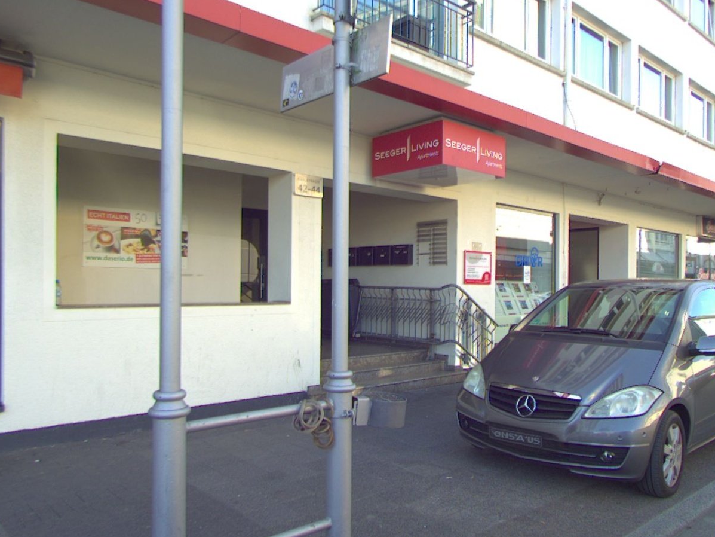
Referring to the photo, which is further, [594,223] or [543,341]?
[594,223]

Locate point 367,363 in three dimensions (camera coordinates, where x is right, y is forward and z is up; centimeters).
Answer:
(15, 835, -129)

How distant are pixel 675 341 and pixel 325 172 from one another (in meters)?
4.32

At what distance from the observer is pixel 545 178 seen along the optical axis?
1066 cm

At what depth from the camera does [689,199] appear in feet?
44.8

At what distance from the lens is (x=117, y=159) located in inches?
304

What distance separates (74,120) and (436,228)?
17.9 feet

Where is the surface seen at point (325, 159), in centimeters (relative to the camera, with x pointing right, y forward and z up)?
(-39, 735, 128)

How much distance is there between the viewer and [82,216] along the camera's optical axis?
24.3ft

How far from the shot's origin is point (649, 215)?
13.6m

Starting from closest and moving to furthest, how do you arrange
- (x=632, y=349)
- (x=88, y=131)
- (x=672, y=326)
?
(x=632, y=349), (x=672, y=326), (x=88, y=131)

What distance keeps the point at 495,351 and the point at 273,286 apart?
122 inches

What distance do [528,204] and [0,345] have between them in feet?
26.8

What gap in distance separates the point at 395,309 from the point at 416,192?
2.02 m

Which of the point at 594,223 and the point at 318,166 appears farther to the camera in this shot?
the point at 594,223

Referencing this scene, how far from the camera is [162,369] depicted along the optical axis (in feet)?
19.6

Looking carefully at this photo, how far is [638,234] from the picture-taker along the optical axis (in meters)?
13.2

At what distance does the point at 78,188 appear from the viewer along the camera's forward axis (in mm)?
7394

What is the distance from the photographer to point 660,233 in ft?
50.8

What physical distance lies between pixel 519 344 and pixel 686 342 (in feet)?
4.31

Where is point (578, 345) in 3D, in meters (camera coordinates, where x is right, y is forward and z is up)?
(1.80, 4.77, -0.60)

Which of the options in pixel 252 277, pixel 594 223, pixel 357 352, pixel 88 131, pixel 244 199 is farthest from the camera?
pixel 594 223

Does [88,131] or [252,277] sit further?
[252,277]
